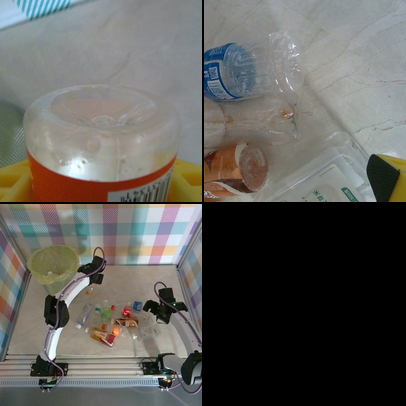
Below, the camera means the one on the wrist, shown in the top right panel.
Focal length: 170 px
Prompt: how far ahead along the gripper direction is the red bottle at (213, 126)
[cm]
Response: 9.2 centimetres

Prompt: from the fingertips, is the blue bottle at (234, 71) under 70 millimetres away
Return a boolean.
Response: false

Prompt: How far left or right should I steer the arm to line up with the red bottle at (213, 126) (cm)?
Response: left 8.3 centimetres

